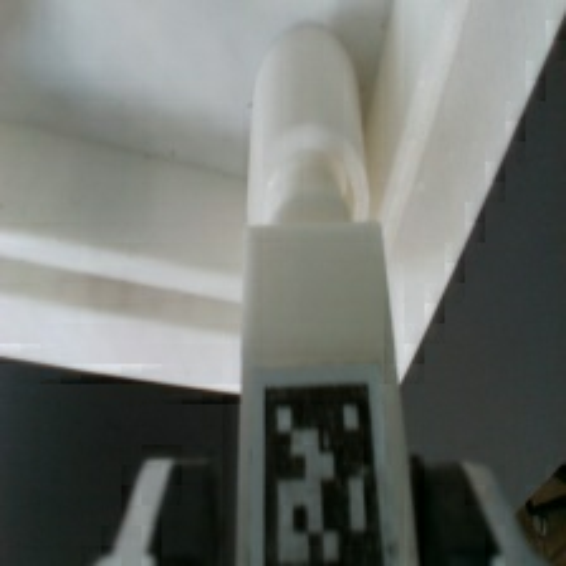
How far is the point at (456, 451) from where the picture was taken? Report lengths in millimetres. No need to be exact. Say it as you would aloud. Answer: Two hundred thirty millimetres.
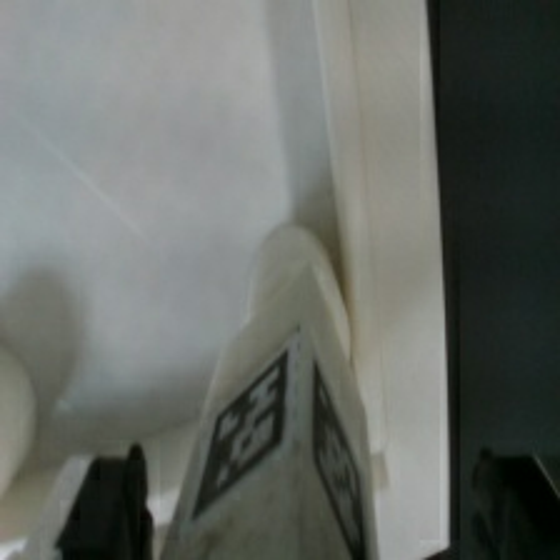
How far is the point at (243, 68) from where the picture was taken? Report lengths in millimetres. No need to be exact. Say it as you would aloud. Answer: One hundred thirty millimetres.
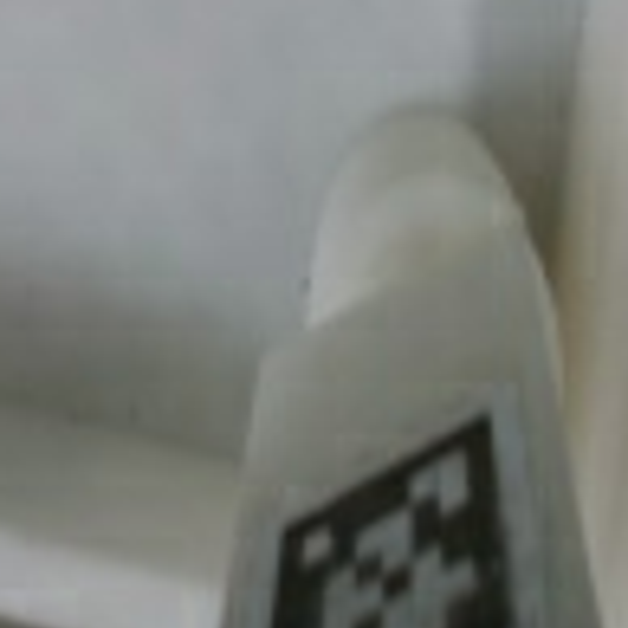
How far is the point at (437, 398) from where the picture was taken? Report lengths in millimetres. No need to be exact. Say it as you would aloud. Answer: Ninety-four millimetres.
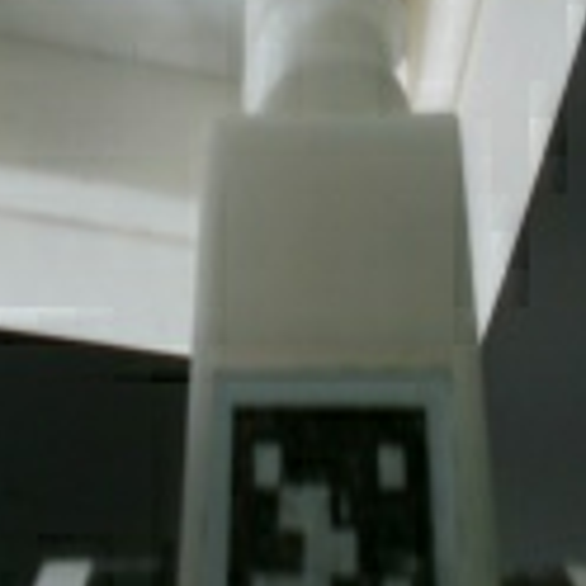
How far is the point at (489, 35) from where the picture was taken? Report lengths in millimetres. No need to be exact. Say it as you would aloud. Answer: One hundred forty-four millimetres.
